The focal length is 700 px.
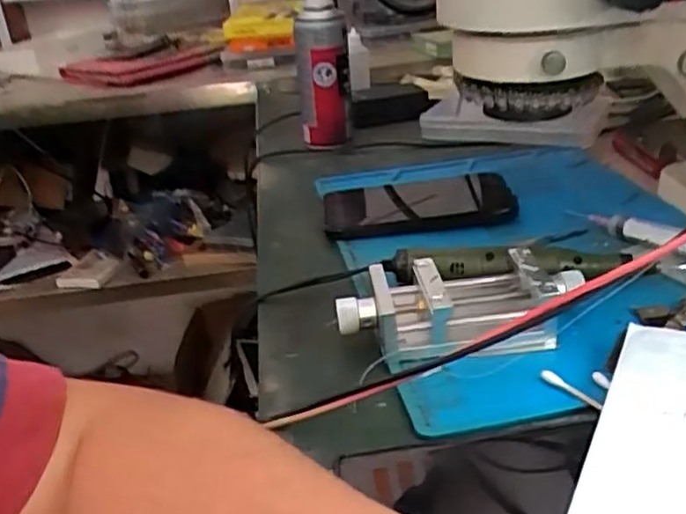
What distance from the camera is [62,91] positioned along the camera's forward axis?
0.945 m

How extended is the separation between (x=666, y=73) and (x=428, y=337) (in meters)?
0.210

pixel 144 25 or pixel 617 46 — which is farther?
pixel 144 25

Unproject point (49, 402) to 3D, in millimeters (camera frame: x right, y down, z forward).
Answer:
(-113, 56, 273)

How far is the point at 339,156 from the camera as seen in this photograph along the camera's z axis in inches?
26.78

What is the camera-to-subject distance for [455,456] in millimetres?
309

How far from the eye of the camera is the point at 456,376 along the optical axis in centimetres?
36.5

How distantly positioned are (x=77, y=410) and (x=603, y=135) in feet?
1.839

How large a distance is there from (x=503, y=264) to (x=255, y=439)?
0.228m

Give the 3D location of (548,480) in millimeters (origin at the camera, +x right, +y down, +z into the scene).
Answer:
(89, 97, 301)

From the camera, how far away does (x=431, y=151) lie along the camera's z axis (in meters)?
0.690

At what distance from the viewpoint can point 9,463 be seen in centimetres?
25.9

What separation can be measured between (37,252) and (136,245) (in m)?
0.163

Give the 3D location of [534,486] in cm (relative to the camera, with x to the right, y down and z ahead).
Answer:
(8.3, 10.0, 30.3)

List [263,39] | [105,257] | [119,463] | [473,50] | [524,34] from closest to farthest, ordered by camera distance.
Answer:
1. [119,463]
2. [524,34]
3. [473,50]
4. [263,39]
5. [105,257]

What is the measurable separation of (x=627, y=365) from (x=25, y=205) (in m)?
1.080

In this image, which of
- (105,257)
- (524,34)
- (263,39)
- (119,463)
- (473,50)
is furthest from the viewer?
(105,257)

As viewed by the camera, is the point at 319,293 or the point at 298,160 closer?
the point at 319,293

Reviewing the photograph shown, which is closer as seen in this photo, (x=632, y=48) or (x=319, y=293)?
(x=632, y=48)

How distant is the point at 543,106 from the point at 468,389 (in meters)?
0.163

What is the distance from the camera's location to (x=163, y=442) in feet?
0.839

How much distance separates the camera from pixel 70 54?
1.024 m

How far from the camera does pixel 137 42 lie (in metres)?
1.117
